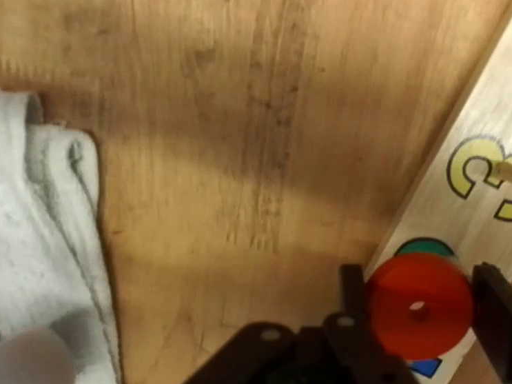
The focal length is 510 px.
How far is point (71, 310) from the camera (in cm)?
20.3
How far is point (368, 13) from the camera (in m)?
0.186
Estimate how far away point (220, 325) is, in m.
0.219
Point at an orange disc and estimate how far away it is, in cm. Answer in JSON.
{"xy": [419, 286], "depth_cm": 16.3}
